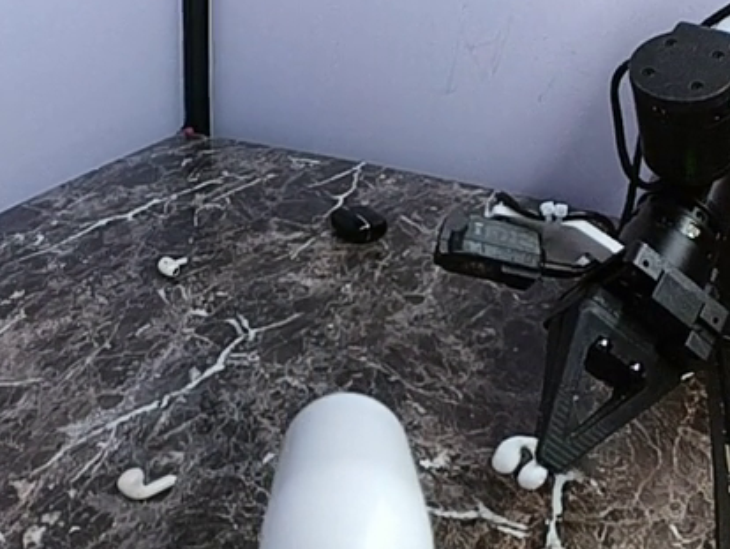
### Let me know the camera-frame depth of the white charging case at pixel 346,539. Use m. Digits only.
0.071

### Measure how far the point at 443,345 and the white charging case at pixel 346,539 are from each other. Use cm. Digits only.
36.5

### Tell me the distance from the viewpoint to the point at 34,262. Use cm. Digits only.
49.5

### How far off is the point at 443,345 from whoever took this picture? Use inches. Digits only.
17.0

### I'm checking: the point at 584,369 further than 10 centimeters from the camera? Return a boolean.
true

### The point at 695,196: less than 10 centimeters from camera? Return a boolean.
false

